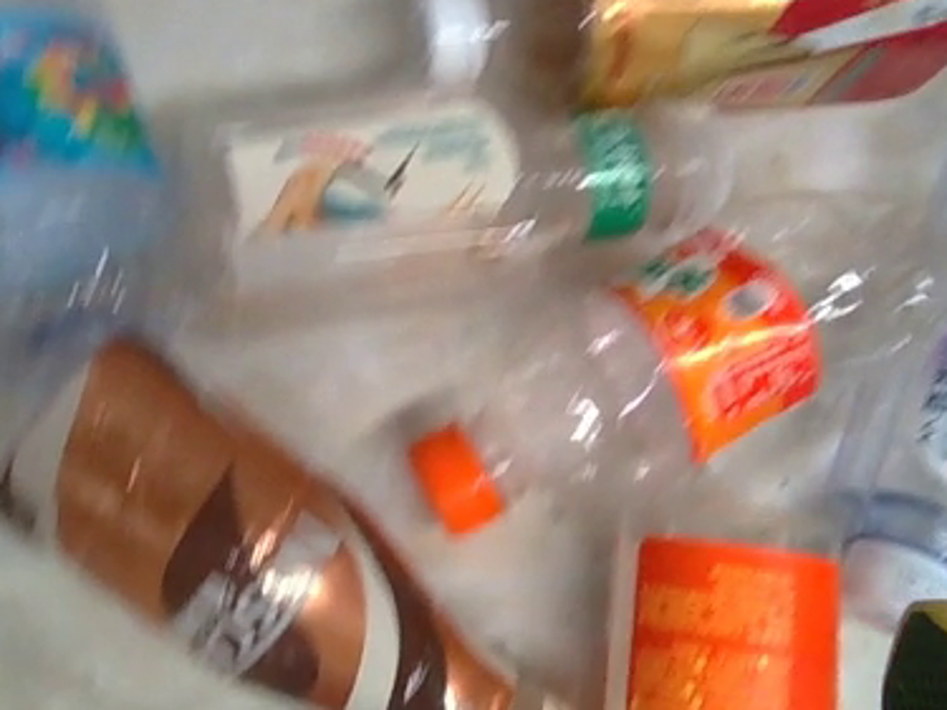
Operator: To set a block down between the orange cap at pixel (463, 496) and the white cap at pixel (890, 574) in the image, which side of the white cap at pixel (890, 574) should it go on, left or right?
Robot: left
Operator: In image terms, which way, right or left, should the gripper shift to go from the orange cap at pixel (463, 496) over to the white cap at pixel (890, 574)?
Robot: right
